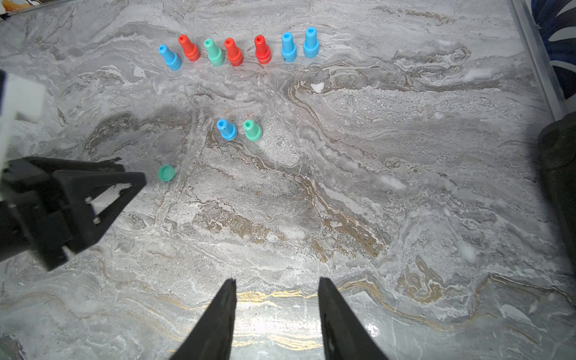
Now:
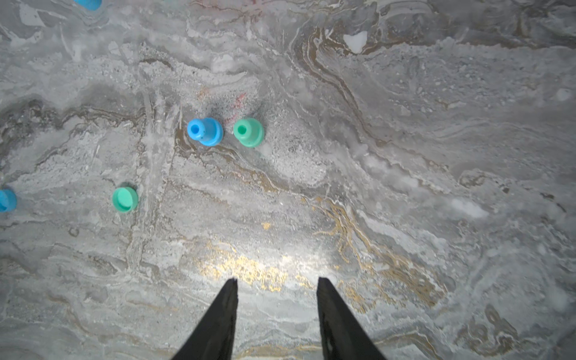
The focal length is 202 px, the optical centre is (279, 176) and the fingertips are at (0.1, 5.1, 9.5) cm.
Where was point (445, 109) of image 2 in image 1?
[370, 122]
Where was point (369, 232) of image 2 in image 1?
[327, 198]
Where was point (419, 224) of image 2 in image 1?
[361, 193]
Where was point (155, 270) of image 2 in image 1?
[174, 225]
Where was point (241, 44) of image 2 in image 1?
[254, 87]
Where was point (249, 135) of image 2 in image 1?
[252, 128]
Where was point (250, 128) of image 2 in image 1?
[252, 124]
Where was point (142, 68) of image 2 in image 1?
[195, 98]
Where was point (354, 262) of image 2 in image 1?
[317, 220]
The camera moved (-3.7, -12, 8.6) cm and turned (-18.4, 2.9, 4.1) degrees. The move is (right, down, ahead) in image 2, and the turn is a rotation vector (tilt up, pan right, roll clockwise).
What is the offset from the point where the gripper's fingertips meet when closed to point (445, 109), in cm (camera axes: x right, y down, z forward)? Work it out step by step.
Same point in image 1: (370, 122)
Lens distortion: small
Corrected for the turn = (370, 122) rotated by (18.4, -2.9, -4.1) degrees = (364, 38)
Disparity in x = 364 - 445 = -81 px
Pixels from centre = 364 - 279 = 85 px
Depth = (focal length · move right - pixels from centre · move ahead) / disparity = (202 · (-3.7) - 85 · 8.6) / (-81) = (-747.4 - 731) / (-81) = -1478.4 / (-81) = 18.3 cm
Right of the camera ≈ 15.1 cm
Down from the camera ≈ -5.6 cm
Offset = (right, down, depth) - fingertips = (15.1, -5.6, 18.3) - (0.1, 5.1, 9.5) = (15.0, -10.7, 8.8) cm
Between the fingers? no
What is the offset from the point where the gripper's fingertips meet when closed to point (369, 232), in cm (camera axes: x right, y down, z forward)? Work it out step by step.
Same point in image 1: (327, 198)
Lens distortion: small
Corrected for the turn = (327, 198) rotated by (18.4, -2.9, -4.1) degrees = (316, 129)
Disparity in y = 129 - 232 = -103 px
Pixels from centre = 129 - 176 = -47 px
Depth = (focal length · move down - pixels from centre · move ahead) / disparity = (202 · (-12) - (-47) · 8.6) / (-103) = (-2424 - (-404.2)) / (-103) = -2019.8 / (-103) = 19.6 cm
Right of the camera ≈ 8.7 cm
Down from the camera ≈ 5.1 cm
Offset = (right, down, depth) - fingertips = (8.7, 5.1, 19.6) - (0.1, 5.1, 9.5) = (8.6, 0.0, 10.1) cm
Between the fingers? no
